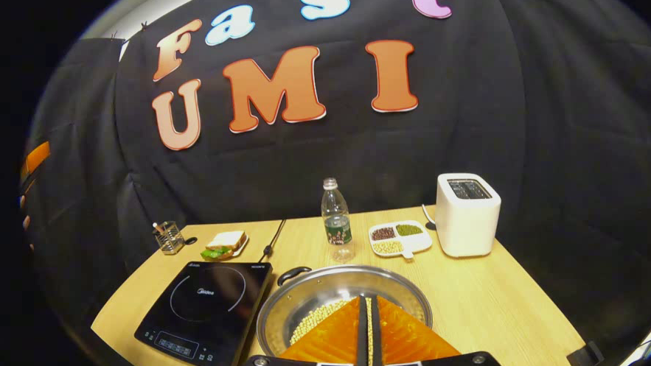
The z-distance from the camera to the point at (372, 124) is 30.0 inches.
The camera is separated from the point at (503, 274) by 13.8 inches.
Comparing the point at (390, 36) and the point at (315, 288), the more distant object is the point at (390, 36).
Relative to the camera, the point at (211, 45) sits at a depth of 27.5 inches.
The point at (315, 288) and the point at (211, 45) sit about 39.3 inches from each other.
